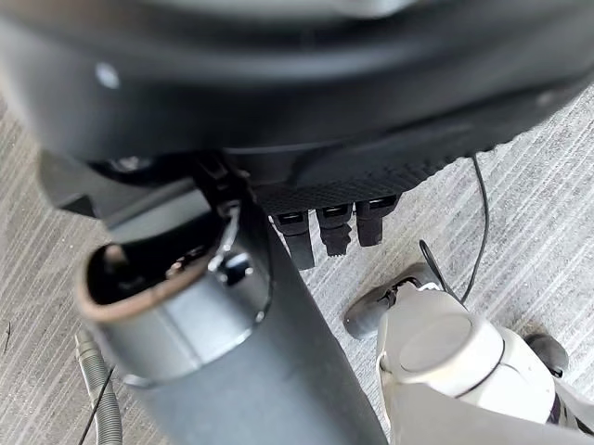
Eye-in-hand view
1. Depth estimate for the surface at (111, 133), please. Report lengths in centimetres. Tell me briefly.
The surface at (111, 133) sits about 4.4 cm away.
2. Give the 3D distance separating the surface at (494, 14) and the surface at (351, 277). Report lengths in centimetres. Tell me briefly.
They're about 54.3 cm apart.
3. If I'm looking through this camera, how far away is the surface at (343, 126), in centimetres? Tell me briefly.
The depth is 5.4 cm.
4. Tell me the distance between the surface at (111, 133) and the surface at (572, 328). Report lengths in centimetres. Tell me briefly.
Approximately 73.8 cm.
